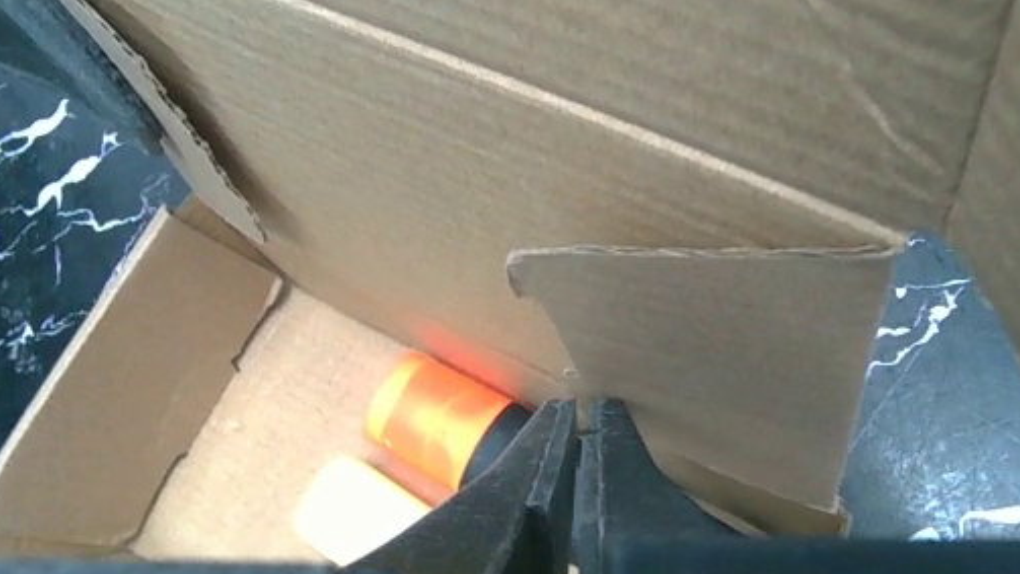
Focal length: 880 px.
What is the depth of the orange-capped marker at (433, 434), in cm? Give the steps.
Real size ≈ 2.7 cm
Opposite edges: (413, 468), (469, 379)
Apparent size = √((469 − 413)² + (468 − 379)²) = 105 px
Distance from the camera = focal length × real size ÷ apparent size = 880 × 2.7 ÷ 105 = 22.6 cm
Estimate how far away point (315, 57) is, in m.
0.128
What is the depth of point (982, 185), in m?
0.078
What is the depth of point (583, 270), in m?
0.127
